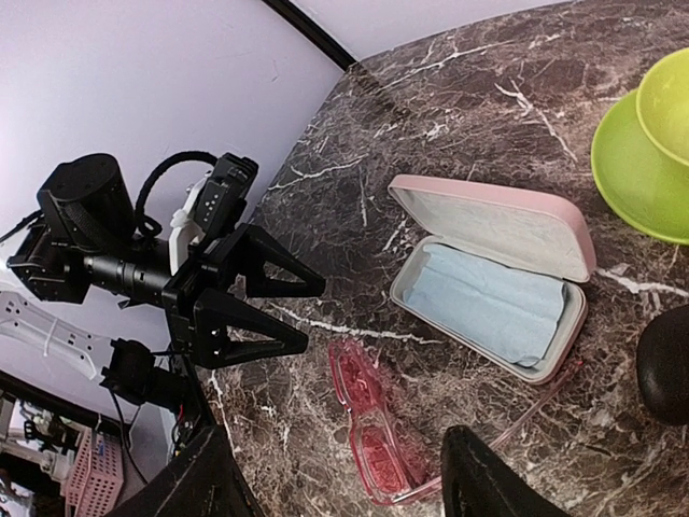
Query: Side of the light blue cloth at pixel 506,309 with respect to the end effector: left or right?
Result: right
Query: By how much should the gripper move forward to bring its tips level with the pink case at pixel 528,231? In cm, please. Leave out the unit.
Result: 14.4
Query: Am I, at my fingertips, closer than 60 centimeters to the green plate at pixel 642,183? Yes or no?
Result: yes
Query: Does the pink case at pixel 528,231 sit on the left-hand side of the gripper in this picture? Yes or no?
Result: no
Query: Tell me the along-axis distance from the gripper's tips to the light blue cloth. In cm, please. Leave out the unit.
Result: 14.0
